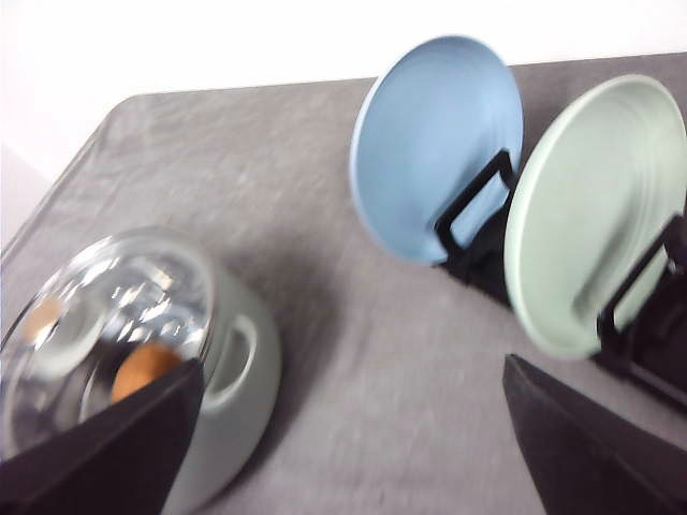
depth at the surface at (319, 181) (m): 0.65
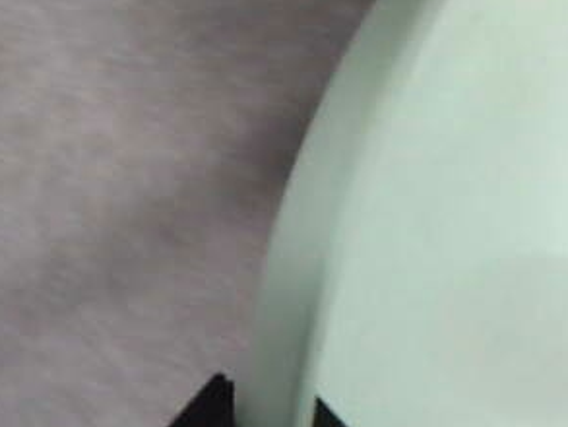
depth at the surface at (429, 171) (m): 0.14
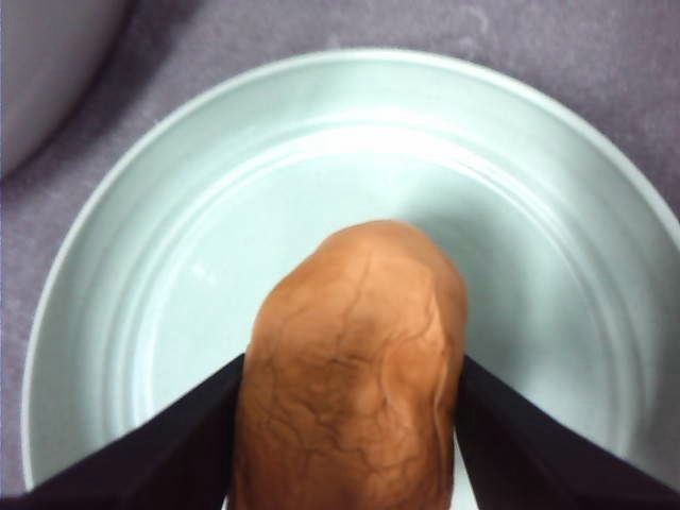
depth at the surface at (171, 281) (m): 0.17
